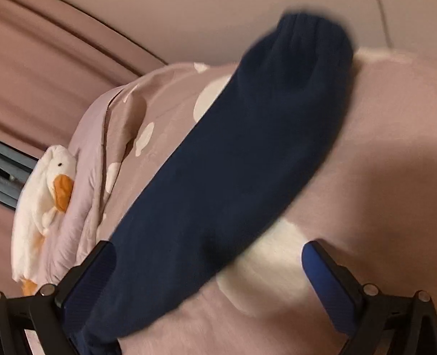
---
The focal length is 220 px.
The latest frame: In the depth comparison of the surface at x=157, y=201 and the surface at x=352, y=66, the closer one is the surface at x=352, y=66.
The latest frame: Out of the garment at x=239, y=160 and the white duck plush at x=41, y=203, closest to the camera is the garment.
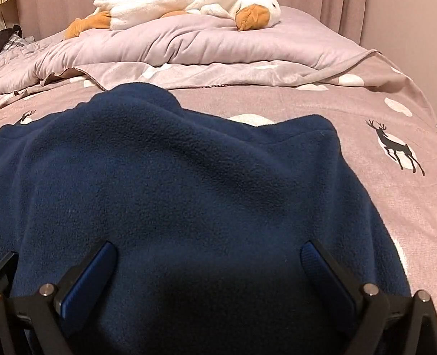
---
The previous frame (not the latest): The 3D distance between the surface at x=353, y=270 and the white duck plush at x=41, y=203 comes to 83.1 cm.
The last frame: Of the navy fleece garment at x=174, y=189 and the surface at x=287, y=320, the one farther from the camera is the navy fleece garment at x=174, y=189.
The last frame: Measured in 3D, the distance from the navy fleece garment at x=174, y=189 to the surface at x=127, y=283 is 5.3 cm.
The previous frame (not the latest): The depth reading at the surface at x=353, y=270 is 8.7 cm.
